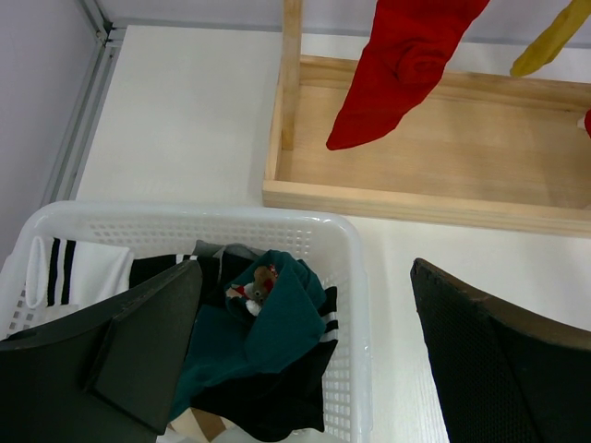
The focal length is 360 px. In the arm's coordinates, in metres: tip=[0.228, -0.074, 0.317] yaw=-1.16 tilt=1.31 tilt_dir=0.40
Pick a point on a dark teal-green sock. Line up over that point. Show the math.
Dark teal-green sock: at (277, 314)
Where the gripper would land: (292, 337)
Offset right in the image ~ -0.014 m
Offset up in the image ~ 0.018 m
Image right, in the arm's axes = (cos(yaw), sin(yaw)) = (cos(-1.16), sin(-1.16)) = (0.399, -0.917)
Image up, in the arm's axes = (-sin(yaw), cos(yaw)) = (0.917, 0.399)
Move = offset right * image right + offset up * image up = -0.014 * (0.399, -0.917) + 0.018 * (0.917, 0.399) = (0.011, 0.020) m
Target = tip + move = (0.228, -0.074) + (0.011, 0.020) = (0.239, -0.054) m
Distance to move = sqrt(0.011**2 + 0.020**2) = 0.023 m
Lined up already (within 0.02 m)? 0.023 >= 0.02, so no
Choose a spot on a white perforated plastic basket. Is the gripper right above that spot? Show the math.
White perforated plastic basket: at (351, 277)
Where the gripper would land: (292, 337)
Offset right in the image ~ 0.057 m
Offset up in the image ~ 0.057 m
Image right, in the arm's axes = (cos(yaw), sin(yaw)) = (cos(-1.16), sin(-1.16)) = (0.399, -0.917)
Image up, in the arm's axes = (-sin(yaw), cos(yaw)) = (0.917, 0.399)
Move = offset right * image right + offset up * image up = 0.057 * (0.399, -0.917) + 0.057 * (0.917, 0.399) = (0.075, -0.030) m
Target = tip + move = (0.228, -0.074) + (0.075, -0.030) = (0.303, -0.104) m
Distance to move = sqrt(0.075**2 + (-0.030)**2) = 0.081 m
Lined up (within 0.02 m)? 0.081 >= 0.02, so no
